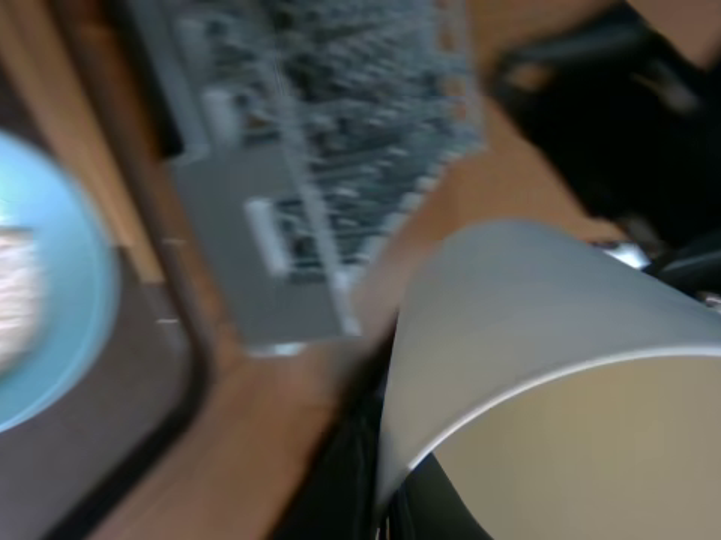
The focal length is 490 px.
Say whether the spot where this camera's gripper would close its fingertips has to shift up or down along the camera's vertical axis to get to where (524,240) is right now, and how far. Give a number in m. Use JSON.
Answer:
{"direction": "up", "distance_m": 0.041}

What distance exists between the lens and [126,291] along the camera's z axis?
0.30 meters

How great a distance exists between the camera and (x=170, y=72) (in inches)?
11.40

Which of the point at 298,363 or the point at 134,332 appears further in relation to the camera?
the point at 298,363

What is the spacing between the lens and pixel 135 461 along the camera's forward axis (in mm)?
294

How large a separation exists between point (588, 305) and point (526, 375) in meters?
0.02

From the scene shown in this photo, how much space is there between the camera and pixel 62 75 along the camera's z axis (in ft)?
0.88

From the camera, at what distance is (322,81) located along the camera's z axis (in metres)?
0.48

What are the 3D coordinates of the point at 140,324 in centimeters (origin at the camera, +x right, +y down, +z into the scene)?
(-13.5, 3.4, 30.3)

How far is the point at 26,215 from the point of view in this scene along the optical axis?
229mm

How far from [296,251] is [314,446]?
23.0cm

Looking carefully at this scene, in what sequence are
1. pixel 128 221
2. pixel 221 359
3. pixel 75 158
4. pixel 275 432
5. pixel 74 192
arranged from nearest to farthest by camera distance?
pixel 74 192
pixel 75 158
pixel 128 221
pixel 221 359
pixel 275 432

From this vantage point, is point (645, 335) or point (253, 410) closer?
point (645, 335)

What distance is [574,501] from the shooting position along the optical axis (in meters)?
0.13

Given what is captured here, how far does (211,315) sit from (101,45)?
18.4 cm

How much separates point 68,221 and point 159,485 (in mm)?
178

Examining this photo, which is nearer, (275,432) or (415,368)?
(415,368)

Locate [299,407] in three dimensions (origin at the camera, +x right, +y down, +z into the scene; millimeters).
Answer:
(-56, 127, 452)

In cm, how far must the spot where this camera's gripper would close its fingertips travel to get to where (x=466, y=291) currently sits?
3.8

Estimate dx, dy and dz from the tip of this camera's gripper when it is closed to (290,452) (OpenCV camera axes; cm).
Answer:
(-6.4, 12.9, 34.0)

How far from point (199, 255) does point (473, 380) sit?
30.3cm

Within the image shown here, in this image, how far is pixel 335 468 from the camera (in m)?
0.07

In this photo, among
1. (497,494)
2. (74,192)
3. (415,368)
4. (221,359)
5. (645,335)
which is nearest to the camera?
(645,335)

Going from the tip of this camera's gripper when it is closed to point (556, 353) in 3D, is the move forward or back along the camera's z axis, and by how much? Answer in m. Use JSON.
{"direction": "back", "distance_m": 0.023}

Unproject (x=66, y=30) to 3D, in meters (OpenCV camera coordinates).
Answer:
(-0.161, -0.131, 0.270)

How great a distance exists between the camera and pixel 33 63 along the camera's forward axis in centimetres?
25.4

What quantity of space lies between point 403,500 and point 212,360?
31.2 centimetres
